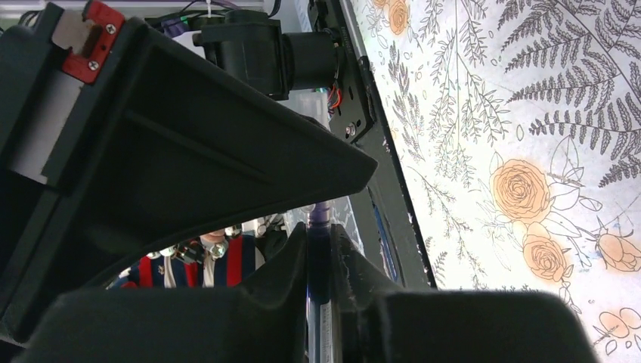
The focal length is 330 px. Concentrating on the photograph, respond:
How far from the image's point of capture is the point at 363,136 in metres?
0.369

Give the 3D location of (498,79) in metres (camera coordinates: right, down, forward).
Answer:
(0.107, -0.065, 0.198)

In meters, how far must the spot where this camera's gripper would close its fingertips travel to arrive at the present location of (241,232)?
1.022

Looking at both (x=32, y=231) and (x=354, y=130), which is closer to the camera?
(x=32, y=231)

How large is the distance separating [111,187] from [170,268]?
3.803 ft

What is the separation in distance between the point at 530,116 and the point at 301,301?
172mm

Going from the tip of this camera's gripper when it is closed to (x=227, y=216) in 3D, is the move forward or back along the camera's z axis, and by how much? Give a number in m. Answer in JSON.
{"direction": "back", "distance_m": 0.038}

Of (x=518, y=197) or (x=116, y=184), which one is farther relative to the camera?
(x=518, y=197)

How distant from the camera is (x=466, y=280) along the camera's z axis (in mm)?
257

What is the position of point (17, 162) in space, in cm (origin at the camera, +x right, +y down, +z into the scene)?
(-7.8, -0.6, 8.2)

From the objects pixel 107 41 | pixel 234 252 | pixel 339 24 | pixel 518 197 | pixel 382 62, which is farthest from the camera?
pixel 234 252

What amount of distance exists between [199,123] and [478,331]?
9.4cm

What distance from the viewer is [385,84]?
1.022 ft

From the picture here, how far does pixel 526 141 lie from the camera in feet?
0.618

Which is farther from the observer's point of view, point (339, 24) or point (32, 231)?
point (339, 24)

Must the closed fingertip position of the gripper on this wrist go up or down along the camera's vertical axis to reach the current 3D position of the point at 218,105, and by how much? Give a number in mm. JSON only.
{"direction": "up", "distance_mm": 43}

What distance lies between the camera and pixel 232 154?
107 mm

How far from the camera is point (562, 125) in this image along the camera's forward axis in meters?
0.169

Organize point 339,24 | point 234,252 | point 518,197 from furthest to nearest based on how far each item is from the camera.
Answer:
point 234,252 → point 339,24 → point 518,197

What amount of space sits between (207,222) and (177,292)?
3.14 inches

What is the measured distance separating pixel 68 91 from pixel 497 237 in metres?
0.237

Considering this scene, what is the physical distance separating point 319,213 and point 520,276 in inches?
6.17

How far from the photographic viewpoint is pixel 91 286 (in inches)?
3.92

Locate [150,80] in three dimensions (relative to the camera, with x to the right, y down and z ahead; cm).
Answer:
(-4.9, -2.9, 9.1)

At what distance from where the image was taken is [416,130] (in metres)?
0.282

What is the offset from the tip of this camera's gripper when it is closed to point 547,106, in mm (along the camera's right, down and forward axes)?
(121, -61, 24)

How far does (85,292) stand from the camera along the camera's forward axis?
34 millimetres
